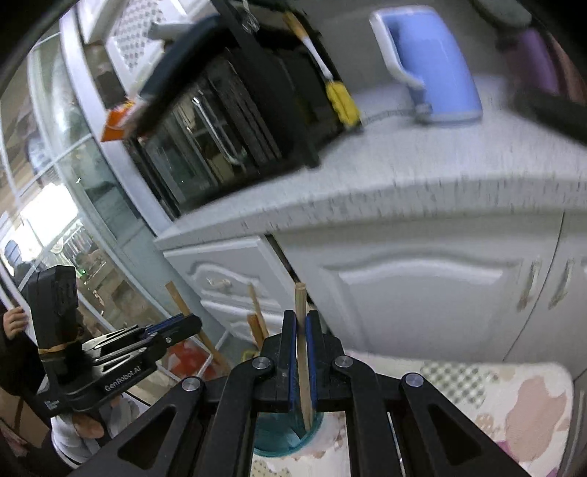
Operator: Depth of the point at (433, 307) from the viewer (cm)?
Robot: 31.5 cm
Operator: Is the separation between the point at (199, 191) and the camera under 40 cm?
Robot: nope
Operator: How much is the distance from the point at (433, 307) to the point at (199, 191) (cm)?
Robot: 57.1 cm
